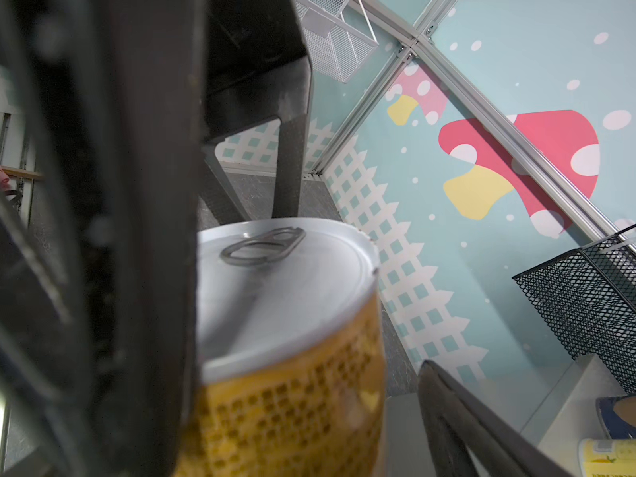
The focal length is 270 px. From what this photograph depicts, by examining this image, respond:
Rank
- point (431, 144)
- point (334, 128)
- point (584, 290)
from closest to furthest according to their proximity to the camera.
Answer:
point (584, 290) < point (431, 144) < point (334, 128)

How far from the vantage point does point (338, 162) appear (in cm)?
89.1

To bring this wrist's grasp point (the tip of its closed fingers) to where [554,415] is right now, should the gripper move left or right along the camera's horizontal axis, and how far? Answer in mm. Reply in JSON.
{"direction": "right", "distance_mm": 201}

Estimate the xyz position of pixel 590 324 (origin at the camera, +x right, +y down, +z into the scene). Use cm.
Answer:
(32.1, 9.6, 36.4)

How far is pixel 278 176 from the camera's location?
0.108 metres

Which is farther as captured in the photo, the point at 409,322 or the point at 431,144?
the point at 409,322

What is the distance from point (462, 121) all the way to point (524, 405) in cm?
53.0

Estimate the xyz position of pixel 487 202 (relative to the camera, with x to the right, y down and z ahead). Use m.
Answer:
(0.345, -0.071, 0.595)

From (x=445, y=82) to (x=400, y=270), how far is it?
42.6cm

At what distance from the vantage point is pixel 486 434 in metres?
0.070

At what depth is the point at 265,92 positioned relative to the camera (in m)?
0.104

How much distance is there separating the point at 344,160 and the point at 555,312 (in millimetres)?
624

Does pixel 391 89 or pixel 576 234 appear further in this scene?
pixel 391 89

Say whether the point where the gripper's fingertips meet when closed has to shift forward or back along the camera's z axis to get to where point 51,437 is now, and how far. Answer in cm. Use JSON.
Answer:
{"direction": "back", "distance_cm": 6.0}

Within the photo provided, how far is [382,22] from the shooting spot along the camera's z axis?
0.591 metres

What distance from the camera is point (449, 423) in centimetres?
8.5

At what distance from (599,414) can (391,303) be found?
1.614ft

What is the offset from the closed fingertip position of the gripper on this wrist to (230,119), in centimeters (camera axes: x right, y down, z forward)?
(-2.4, -9.4, 1.2)

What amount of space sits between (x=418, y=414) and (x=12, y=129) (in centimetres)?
80.9

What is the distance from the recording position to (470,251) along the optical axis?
0.624 m

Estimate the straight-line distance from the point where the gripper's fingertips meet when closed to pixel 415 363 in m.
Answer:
0.711

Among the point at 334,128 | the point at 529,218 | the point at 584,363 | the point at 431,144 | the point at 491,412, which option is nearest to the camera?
the point at 491,412

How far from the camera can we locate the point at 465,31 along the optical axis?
60.6 centimetres

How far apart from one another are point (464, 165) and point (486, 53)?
21.1cm

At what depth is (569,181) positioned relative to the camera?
49.5 cm

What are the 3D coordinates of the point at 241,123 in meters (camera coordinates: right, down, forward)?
(-0.032, -0.045, 0.107)
